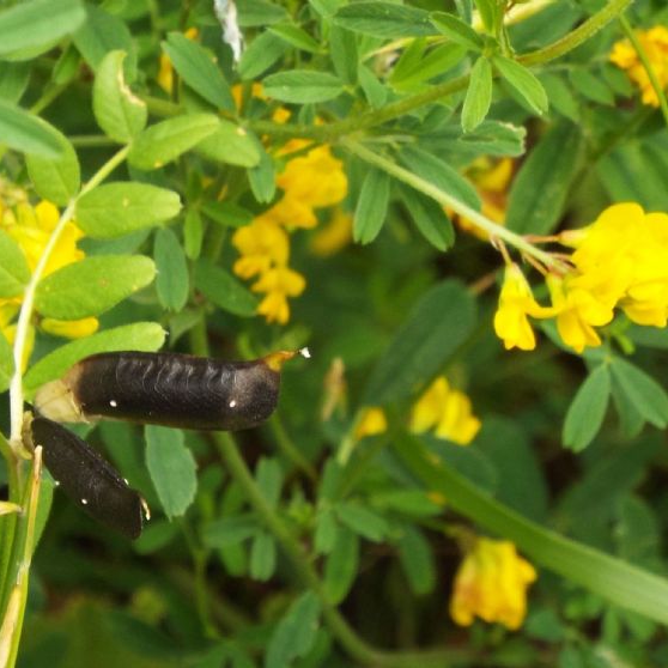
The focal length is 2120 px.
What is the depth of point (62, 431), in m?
0.245
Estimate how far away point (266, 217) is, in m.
0.313
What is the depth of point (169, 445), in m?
0.294
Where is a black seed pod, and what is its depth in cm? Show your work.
Position in the image: (167, 392)
Endpoints: (40, 392), (279, 389)
Apparent span = sqrt((279 - 40)**2 + (392 - 389)**2) = 239 px
Real span ~ 2.7 cm
Distance from the camera = focal length * real span / apparent span = 2120 * 2.7 / 239 = 23.9 cm
